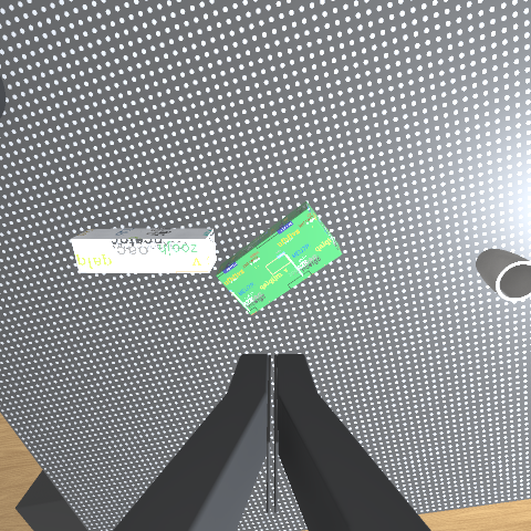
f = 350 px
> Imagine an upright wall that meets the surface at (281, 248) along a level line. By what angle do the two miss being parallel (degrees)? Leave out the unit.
90
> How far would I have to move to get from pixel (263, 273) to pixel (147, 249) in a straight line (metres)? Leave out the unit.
0.138
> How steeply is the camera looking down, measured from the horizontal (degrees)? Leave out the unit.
68
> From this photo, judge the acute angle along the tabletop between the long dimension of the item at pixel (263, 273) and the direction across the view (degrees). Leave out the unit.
38
